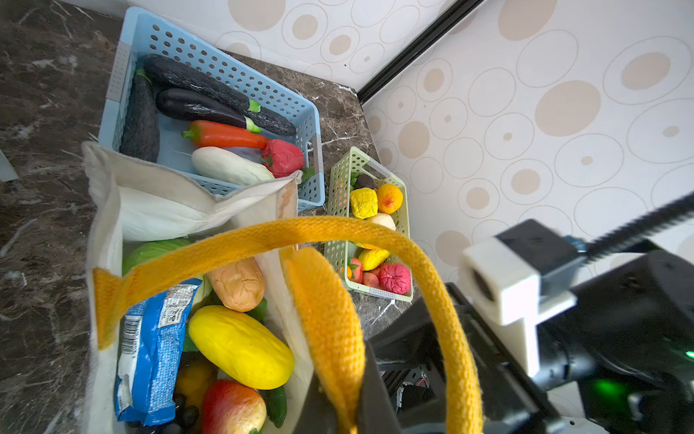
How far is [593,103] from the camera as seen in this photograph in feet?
1.632

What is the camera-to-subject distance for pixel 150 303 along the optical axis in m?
0.229

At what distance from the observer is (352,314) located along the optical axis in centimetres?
7.9

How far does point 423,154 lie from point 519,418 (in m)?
0.694

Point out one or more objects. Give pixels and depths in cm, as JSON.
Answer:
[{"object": "blue packet", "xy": [150, 349], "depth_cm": 22.7}, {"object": "yellow fruit", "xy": [241, 346], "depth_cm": 25.3}, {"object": "red-yellow fruit", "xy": [228, 409], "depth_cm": 24.8}]

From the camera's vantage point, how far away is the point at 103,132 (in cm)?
25.1

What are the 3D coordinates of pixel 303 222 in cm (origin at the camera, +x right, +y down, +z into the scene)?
(-1.4, 0.2, 8.6)

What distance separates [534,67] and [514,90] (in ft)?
0.174

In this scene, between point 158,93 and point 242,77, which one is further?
point 242,77

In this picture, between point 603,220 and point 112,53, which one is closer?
point 112,53

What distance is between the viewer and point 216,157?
14.24 inches

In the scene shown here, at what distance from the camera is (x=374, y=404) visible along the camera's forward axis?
0.212 ft

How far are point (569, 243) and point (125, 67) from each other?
0.439 meters

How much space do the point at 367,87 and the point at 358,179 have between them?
0.384m

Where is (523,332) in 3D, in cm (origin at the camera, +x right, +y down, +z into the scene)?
(9.9, 5.9, 13.3)

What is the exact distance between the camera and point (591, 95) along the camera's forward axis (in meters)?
0.498

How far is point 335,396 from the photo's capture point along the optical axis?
6.7 centimetres
